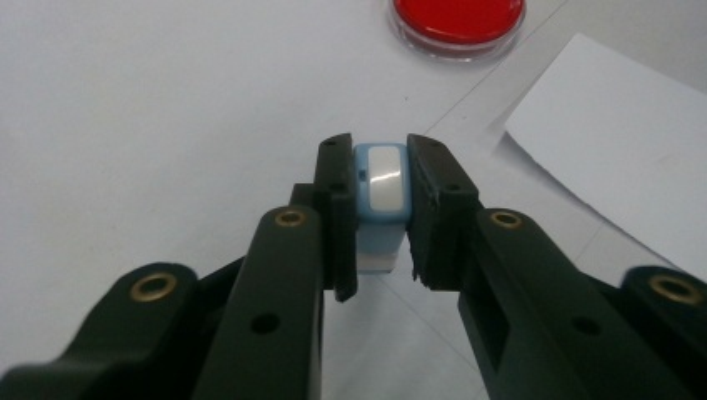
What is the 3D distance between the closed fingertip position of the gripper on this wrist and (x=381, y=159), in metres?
0.009

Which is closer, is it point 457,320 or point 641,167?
point 457,320

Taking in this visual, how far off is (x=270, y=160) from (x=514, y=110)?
0.126 metres

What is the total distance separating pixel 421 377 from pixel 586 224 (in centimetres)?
10.4

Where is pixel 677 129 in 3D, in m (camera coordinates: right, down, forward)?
(0.169, -0.037, 0.188)

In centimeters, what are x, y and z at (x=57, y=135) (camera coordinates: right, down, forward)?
(-15.2, -3.3, 18.4)

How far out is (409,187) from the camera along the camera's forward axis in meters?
0.105

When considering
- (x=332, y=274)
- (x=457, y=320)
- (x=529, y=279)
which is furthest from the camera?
(x=457, y=320)

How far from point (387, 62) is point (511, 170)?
9.0 cm

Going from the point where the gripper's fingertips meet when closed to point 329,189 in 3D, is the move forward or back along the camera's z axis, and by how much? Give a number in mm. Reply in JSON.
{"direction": "back", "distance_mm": 20}

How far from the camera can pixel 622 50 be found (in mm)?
210

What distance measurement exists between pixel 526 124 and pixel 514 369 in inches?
5.95

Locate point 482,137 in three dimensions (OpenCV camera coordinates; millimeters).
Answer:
(66, -32, 186)

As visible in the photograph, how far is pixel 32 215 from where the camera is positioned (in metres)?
0.166

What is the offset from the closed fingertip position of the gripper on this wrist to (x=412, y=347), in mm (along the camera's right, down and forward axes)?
(19, 64, 39)

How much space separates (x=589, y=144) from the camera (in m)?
0.182

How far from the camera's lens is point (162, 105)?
0.192 m

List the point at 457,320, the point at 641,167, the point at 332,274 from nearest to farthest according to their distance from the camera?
the point at 332,274 < the point at 457,320 < the point at 641,167

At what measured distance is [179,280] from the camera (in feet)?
0.205

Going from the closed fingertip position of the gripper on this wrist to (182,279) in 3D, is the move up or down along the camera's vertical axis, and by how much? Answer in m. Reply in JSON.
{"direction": "down", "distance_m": 0.018}

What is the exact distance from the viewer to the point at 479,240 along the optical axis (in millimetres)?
76

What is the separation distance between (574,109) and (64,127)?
267 millimetres

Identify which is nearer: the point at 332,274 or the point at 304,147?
the point at 332,274

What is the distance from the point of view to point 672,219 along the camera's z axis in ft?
0.551

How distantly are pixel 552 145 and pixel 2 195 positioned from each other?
0.267m

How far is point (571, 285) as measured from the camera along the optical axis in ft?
0.197

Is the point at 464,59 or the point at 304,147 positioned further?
the point at 464,59
